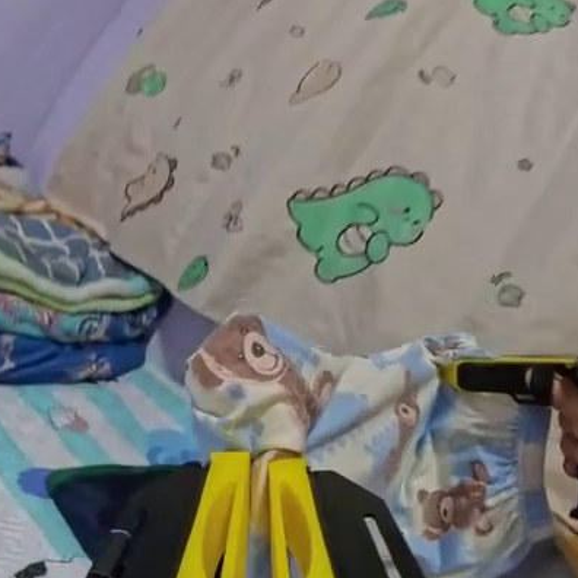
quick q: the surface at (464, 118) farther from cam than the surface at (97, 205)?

No

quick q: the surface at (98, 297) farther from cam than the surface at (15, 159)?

No

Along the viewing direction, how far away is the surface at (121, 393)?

~83.9 centimeters

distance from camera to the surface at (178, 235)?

~89.5 centimeters

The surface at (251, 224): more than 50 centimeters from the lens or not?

Yes

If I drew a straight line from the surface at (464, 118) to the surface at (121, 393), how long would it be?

~90.3 centimeters

